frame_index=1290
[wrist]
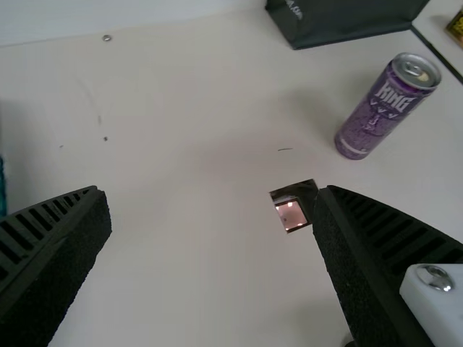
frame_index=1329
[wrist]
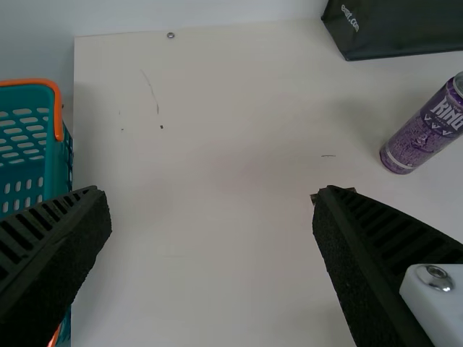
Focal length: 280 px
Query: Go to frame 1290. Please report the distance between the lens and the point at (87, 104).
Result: 16.4 inches
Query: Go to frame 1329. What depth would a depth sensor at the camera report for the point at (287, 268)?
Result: 13.6 inches
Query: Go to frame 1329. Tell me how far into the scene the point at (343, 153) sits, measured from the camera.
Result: 17.0 inches
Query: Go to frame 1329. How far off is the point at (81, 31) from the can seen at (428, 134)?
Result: 22.1 inches
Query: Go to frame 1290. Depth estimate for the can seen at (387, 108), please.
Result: 12.7 inches
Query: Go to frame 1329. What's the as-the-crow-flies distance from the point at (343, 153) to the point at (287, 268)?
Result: 7.8 inches
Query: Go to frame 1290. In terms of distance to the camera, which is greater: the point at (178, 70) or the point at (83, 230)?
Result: the point at (178, 70)
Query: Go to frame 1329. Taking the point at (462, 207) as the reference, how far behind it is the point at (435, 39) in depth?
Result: 5.3 inches
